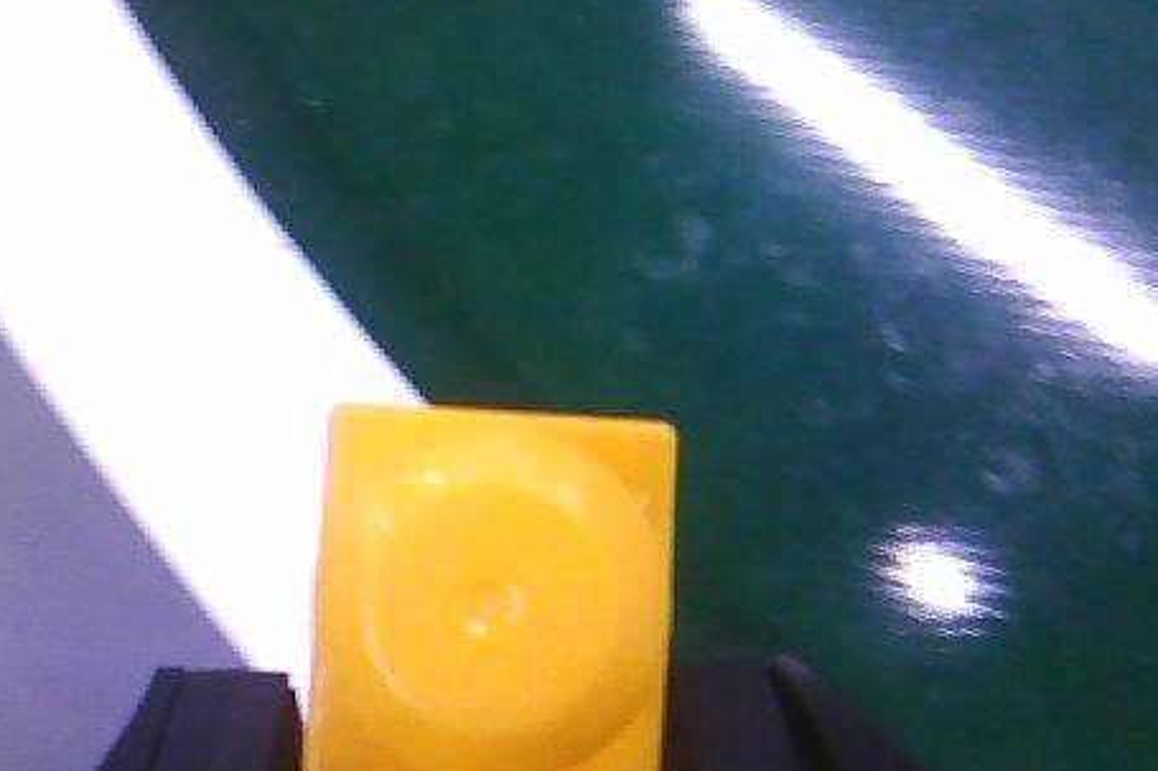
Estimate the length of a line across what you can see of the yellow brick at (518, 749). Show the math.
True size ≈ 2.9 cm
Edge pixels: (306, 735), (661, 760)
Apparent size = √((661 − 306)² + (760 − 735)²) = 356 px
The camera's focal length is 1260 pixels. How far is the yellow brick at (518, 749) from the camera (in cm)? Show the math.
Distance = focal length × true size ÷ apparent size = 1260 × 2.9 ÷ 356 = 10.3 cm
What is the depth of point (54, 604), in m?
1.050
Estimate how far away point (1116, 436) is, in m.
0.321
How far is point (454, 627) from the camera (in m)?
0.103
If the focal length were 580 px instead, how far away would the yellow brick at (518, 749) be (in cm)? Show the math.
Distance = focal length × true size ÷ apparent size = 580 × 2.9 ÷ 356 = 4.7 cm
